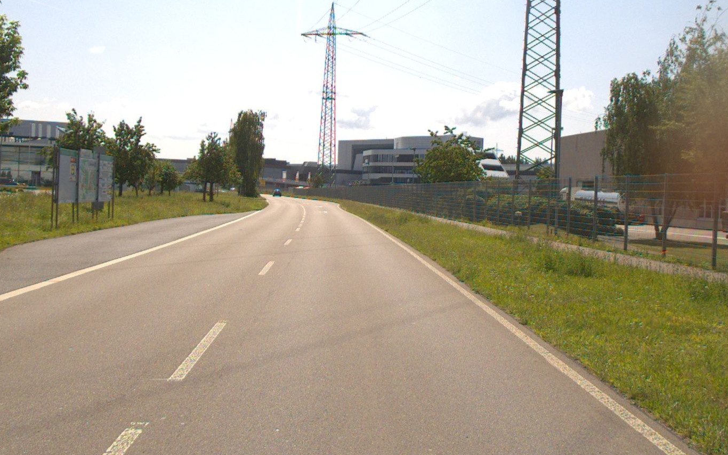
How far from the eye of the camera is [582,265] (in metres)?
16.4

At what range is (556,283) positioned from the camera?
14.1 m

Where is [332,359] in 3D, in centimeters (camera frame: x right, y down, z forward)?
(-29, 115, 793)

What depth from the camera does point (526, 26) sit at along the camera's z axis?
63218mm

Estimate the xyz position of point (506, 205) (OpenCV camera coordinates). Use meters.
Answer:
(6.27, -0.92, 37.90)

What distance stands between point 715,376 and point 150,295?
7.91 m

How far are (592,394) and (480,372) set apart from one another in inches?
39.7

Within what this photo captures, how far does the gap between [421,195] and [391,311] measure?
53.2 metres

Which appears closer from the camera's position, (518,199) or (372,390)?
(372,390)

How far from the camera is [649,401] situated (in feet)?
21.5

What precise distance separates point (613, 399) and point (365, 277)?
917 cm

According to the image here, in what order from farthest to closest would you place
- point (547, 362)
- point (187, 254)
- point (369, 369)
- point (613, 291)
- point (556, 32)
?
point (556, 32)
point (187, 254)
point (613, 291)
point (547, 362)
point (369, 369)

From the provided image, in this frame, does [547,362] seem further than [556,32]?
No

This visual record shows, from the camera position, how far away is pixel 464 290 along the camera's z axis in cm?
1375

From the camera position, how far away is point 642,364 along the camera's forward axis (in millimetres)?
7786

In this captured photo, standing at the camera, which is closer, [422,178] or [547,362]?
[547,362]

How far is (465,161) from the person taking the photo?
202 feet

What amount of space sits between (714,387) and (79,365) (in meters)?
5.23

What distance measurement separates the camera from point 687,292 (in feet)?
42.2

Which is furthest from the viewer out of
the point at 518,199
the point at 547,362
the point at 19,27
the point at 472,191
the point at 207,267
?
the point at 472,191

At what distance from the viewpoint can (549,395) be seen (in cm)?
676

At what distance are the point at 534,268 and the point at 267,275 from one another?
5457 millimetres

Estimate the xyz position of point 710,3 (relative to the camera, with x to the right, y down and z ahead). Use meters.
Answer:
(18.45, -11.39, 45.70)
